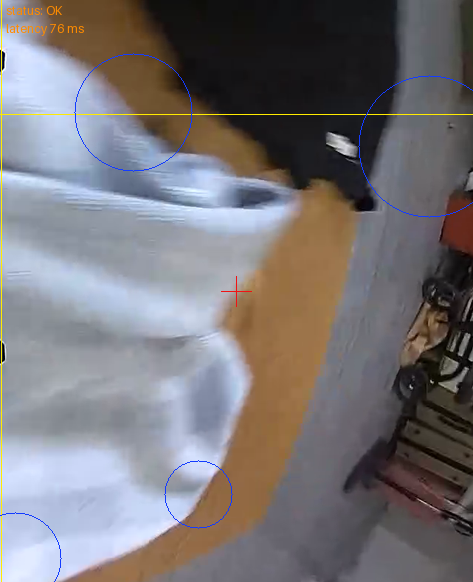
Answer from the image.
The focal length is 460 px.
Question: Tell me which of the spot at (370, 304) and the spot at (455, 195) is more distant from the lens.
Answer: The spot at (455, 195).

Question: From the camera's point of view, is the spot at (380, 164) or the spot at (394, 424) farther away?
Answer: The spot at (394, 424).

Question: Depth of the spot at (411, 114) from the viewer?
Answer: Roughly 1.50 metres.

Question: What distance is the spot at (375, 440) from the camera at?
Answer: Roughly 2.70 metres.

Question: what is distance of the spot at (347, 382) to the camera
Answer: Roughly 1.92 metres.

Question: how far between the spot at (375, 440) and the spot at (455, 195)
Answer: Roughly 1.52 metres.

